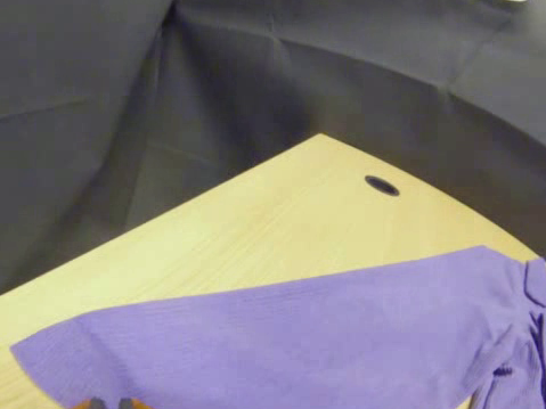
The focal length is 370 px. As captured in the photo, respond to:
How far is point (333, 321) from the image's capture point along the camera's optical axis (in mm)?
262

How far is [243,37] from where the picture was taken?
772mm

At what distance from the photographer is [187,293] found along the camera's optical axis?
0.811 ft

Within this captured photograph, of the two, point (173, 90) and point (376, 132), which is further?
point (173, 90)

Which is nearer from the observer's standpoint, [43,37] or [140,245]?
[140,245]

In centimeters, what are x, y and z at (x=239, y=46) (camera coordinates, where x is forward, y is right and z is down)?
(78.5, -4.0, -41.4)

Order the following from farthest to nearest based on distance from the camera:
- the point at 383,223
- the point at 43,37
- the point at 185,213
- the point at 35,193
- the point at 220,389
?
the point at 35,193 > the point at 43,37 > the point at 383,223 > the point at 185,213 > the point at 220,389

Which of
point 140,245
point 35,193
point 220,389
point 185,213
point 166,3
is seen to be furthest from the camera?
point 166,3

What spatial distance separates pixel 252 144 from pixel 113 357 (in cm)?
75.3

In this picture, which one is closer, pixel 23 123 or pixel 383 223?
pixel 383 223

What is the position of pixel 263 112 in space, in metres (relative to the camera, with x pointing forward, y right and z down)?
(0.827, -0.008, -0.237)

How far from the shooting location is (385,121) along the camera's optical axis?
27.88 inches

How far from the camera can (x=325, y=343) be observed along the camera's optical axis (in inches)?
9.38

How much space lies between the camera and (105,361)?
6.45 inches

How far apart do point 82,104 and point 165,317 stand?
671 mm

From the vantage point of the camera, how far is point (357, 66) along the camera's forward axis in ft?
2.28

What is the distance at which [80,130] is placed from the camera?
0.71 m

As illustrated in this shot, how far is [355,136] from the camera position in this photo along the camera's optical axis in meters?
0.75

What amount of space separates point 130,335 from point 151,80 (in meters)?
0.84

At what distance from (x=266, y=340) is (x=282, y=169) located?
33.4 cm

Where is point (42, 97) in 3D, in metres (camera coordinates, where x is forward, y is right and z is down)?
(0.588, -0.426, -0.259)

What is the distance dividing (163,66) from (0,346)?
908mm

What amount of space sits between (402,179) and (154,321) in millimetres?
586
